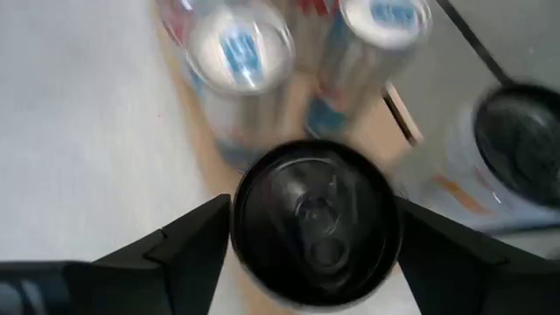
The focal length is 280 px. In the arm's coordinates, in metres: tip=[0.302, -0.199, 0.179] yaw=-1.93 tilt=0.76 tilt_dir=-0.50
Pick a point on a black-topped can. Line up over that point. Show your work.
Black-topped can: pixel (316, 221)
Going straight down, the gripper lands at: (312, 206)
Gap right in the picture ≈ -0.002 m
Gap up in the picture ≈ -0.008 m
Picture right, in the arm's axes = (cos(yaw), sin(yaw)) = (cos(-1.93), sin(-1.93)) = (-0.352, -0.936)
Picture up, in the arm's axes = (-sin(yaw), cos(yaw)) = (0.936, -0.352)
Move = gap right × picture right + gap up × picture up = -0.002 × (-0.352, -0.936) + (-0.008) × (0.936, -0.352) = (-0.007, 0.005) m
Target = tip + move = (0.302, -0.199) + (-0.007, 0.005) = (0.295, -0.194) m
Length of the move = √((-0.007)² + 0.005²) = 0.009 m
Already lined up (within 0.02 m)? 0.009 < 0.02, so yes
